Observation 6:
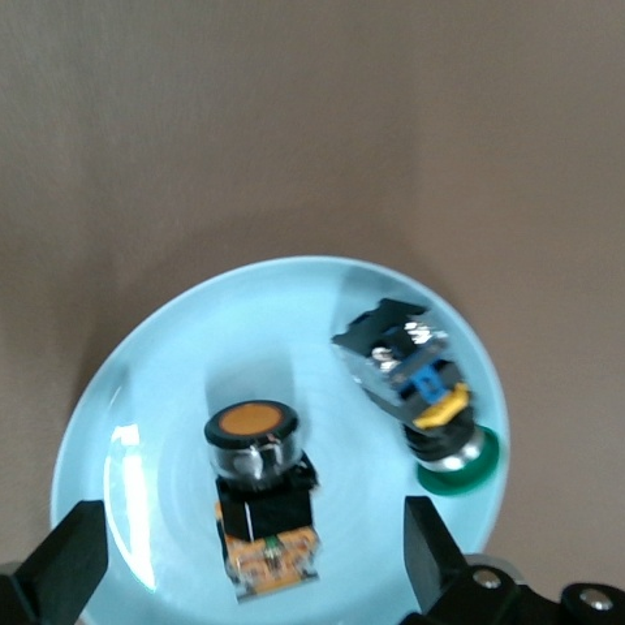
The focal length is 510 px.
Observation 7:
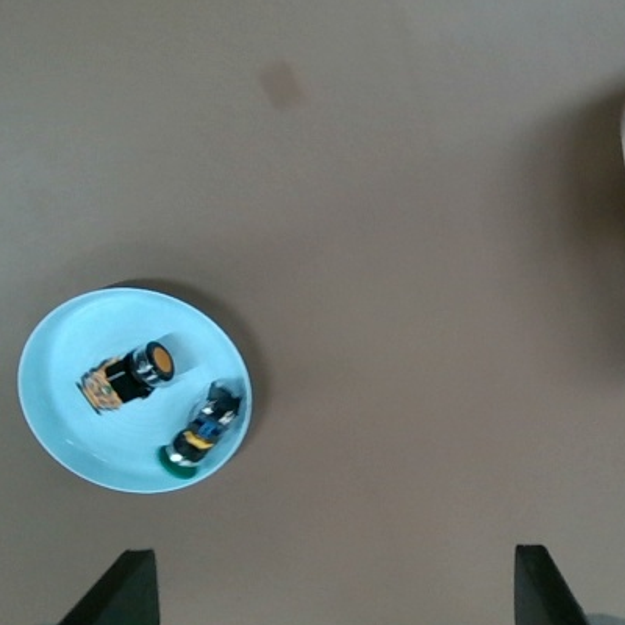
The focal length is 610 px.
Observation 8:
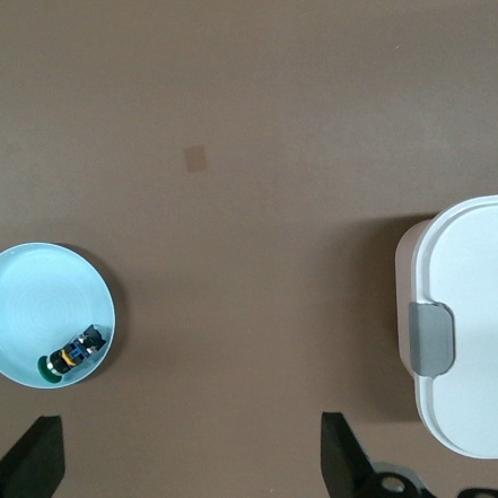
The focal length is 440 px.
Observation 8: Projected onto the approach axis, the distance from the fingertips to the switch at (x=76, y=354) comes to 35.1 cm.
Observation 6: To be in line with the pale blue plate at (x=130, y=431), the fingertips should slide 5.1 cm left.
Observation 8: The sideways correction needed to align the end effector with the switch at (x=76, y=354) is 16.5 cm left.
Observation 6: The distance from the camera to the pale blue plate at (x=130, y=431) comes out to 19.2 cm.
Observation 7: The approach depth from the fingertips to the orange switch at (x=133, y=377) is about 31.3 cm.
